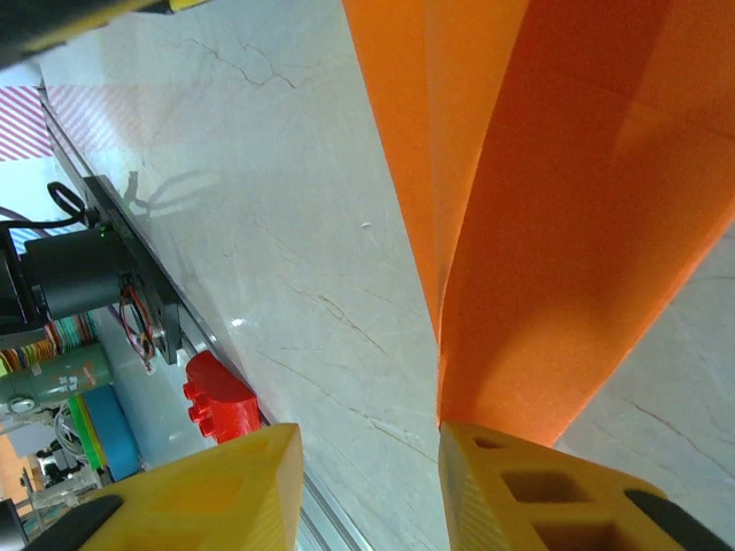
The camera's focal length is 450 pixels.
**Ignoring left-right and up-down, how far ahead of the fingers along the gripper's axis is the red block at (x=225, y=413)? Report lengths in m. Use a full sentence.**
Moving straight along its axis, the tool tip reaches the level of the red block at (x=225, y=413) after 0.108 m.

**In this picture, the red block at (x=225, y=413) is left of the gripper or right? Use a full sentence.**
To grasp the red block at (x=225, y=413), the jaws have to slide left.

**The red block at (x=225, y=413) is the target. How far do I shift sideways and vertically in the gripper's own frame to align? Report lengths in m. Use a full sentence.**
In the gripper frame, pointing the fingers straight at the red block at (x=225, y=413) calls for a shift of 0.072 m to the left and 0.092 m down.

